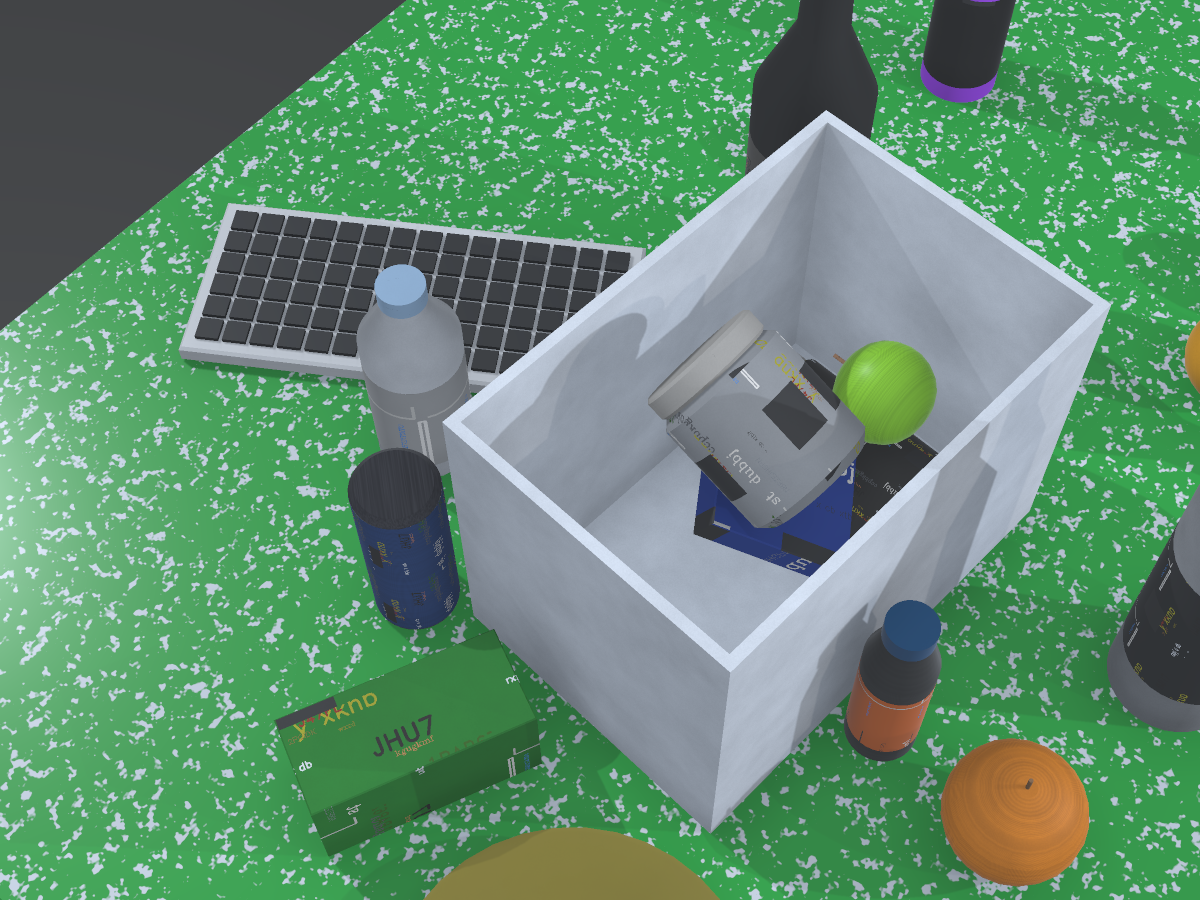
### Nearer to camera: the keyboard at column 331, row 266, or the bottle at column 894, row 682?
the bottle

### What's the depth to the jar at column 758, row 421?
90.1 centimetres

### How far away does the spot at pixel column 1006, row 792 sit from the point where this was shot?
93.2 centimetres

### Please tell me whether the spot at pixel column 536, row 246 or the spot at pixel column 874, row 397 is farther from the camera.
the spot at pixel column 536, row 246

